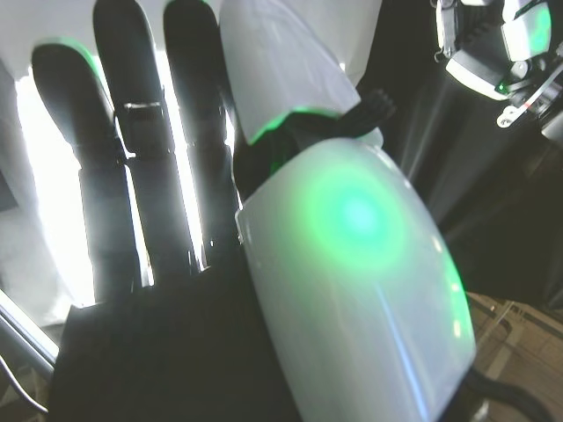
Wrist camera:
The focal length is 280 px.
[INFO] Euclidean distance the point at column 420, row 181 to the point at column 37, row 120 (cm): 83.9
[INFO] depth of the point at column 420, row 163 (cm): 78.0
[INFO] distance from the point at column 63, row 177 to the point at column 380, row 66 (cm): 65.0
